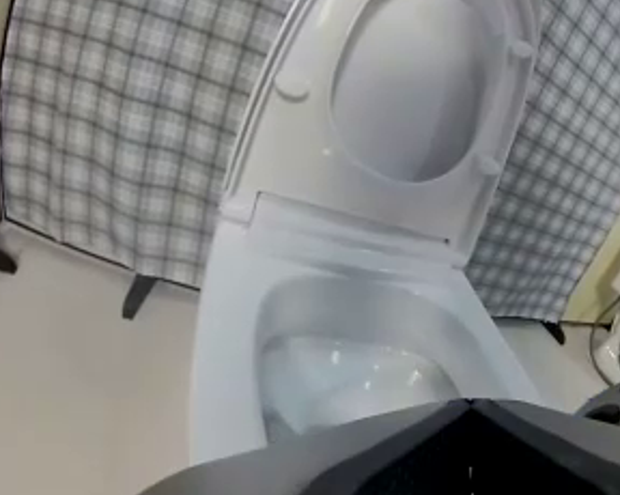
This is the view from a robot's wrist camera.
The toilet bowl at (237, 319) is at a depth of 31.2 cm.
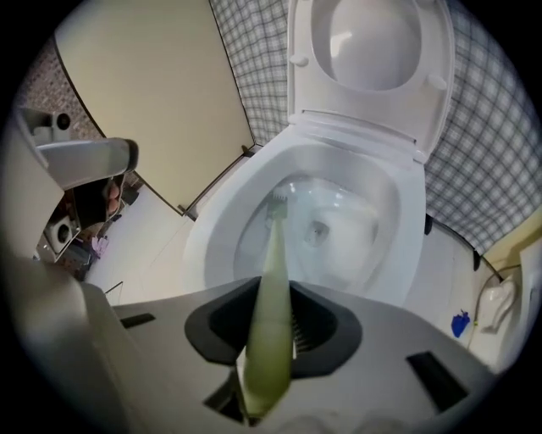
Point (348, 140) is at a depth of 24.0 cm.
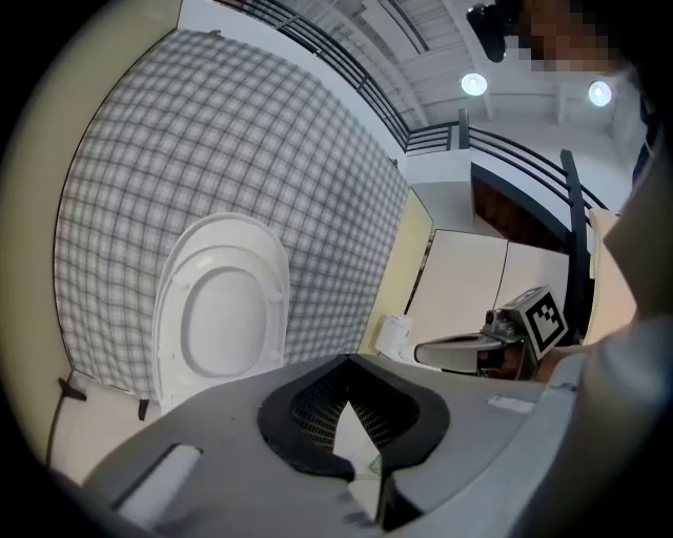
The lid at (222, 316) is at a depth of 38.0 cm.
